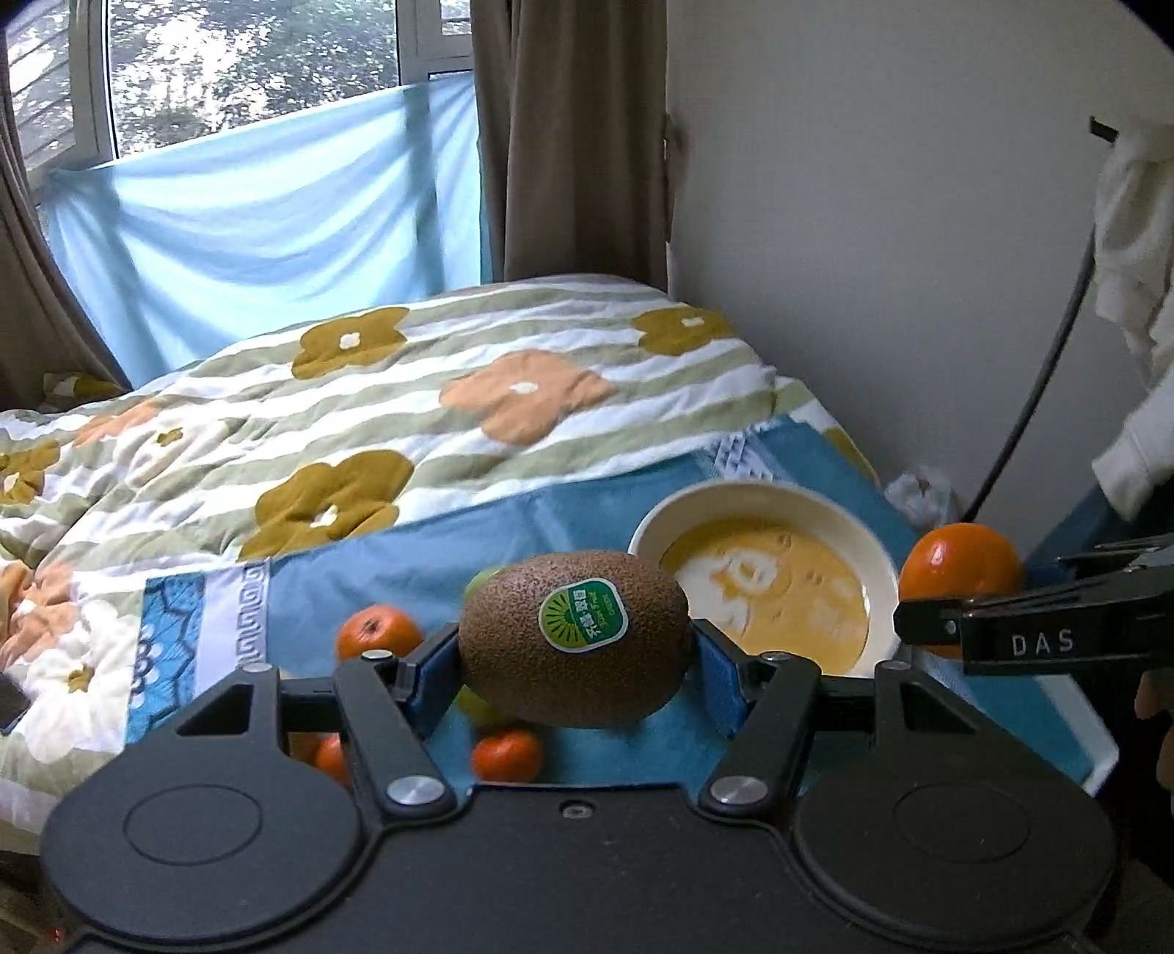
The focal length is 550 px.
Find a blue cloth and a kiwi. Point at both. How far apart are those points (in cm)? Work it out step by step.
Blue cloth: at (470, 544), depth ≈ 41.7 cm
Kiwi: at (574, 650), depth ≈ 11.8 cm
Gap in the image plane ≈ 8.2 cm
Depth gap = 41.7 - 11.8 = 29.9 cm
Distance = √(gap in the image plane² + depth gap²) = √(8.2² + 29.9²) = 31.0 cm
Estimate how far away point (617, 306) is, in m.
1.21
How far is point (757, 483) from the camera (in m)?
0.42
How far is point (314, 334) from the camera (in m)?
1.11
